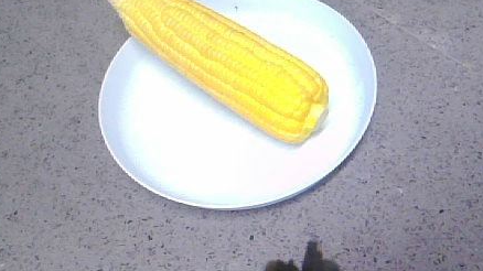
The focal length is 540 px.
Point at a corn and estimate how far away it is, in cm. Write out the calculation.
Pixel: (264, 83)
Edge pixels: (194, 81), (234, 22)
Apparent size = sqrt((234 - 194)**2 + (81 - 22)**2) = 71 px
True size ~ 4.5 cm
Distance from the camera = focal length * true size / apparent size = 540 * 4.5 / 71 = 34.2 cm
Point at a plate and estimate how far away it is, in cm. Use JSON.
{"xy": [178, 141], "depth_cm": 35.8}
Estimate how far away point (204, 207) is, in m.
0.319
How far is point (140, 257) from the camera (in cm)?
32.2
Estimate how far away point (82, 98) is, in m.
0.387
